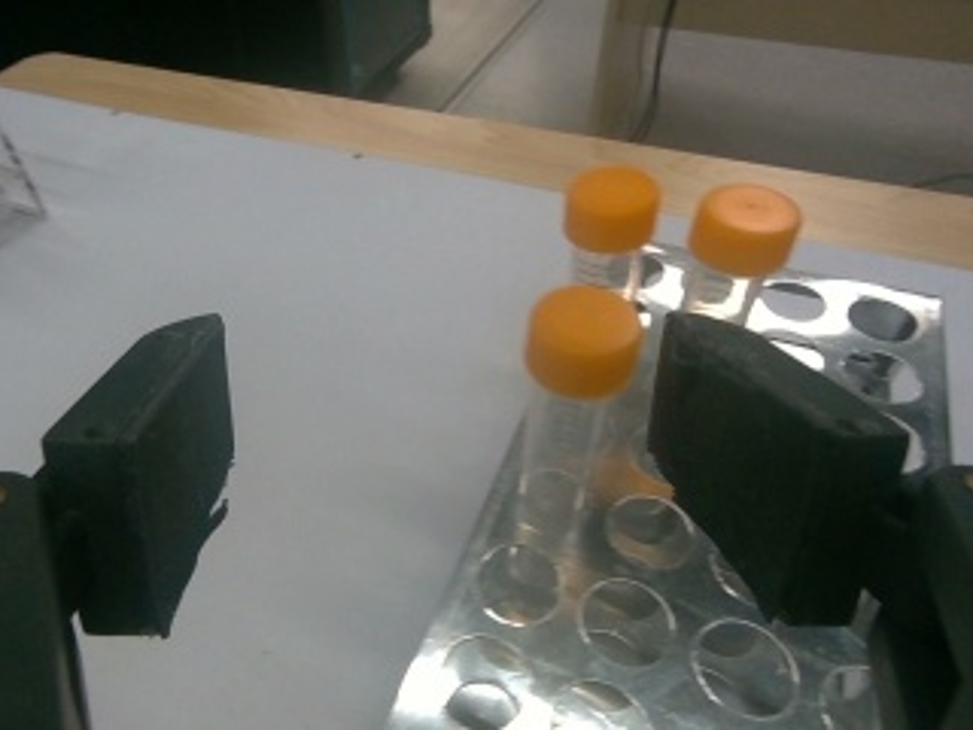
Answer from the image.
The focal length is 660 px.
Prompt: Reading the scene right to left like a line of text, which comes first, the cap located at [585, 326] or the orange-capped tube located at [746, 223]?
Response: the orange-capped tube

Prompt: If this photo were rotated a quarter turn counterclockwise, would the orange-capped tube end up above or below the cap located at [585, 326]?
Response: above

